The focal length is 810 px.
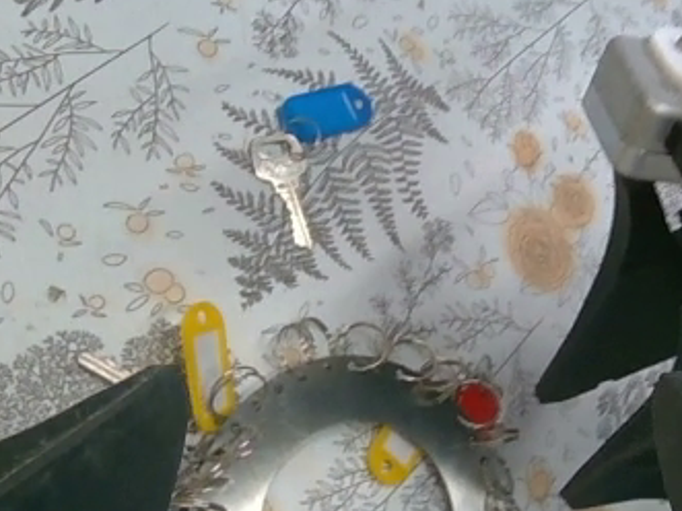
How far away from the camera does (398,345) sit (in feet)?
1.171

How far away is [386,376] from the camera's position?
0.347 metres

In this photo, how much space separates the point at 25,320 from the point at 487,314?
0.661 feet

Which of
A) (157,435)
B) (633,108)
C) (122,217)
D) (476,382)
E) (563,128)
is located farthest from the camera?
(563,128)

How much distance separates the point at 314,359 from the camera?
1.104 ft

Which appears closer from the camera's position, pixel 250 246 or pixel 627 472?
pixel 627 472

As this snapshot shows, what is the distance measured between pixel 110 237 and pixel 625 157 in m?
0.193

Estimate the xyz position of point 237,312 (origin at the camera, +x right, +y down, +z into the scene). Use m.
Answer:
(-0.040, 0.023, 0.328)

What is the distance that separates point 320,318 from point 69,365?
3.98 inches

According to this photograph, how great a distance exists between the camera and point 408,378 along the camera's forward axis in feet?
1.151

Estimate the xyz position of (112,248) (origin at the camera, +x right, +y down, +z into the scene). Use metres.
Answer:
(-0.085, -0.002, 0.315)

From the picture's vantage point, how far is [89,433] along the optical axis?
0.113 metres

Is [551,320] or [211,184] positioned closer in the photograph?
[211,184]

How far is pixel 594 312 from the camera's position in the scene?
31.0 cm

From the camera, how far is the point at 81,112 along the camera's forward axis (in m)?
0.326

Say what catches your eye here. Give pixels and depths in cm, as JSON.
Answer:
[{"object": "blue key", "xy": [324, 114], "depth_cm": 37.2}]

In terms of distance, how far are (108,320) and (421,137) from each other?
0.176 m

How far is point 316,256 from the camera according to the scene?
0.352 m
